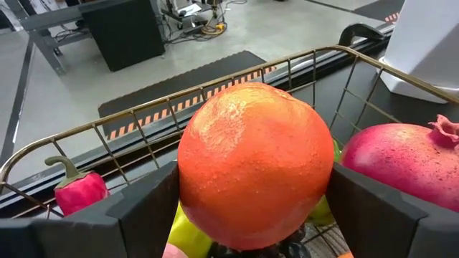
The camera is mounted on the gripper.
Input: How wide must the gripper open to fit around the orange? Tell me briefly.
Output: It's about 2.4 inches across.
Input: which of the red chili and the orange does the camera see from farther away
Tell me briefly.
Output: That would be the red chili.
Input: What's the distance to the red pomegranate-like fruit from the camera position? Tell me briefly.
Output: I'd estimate 4.9 inches.
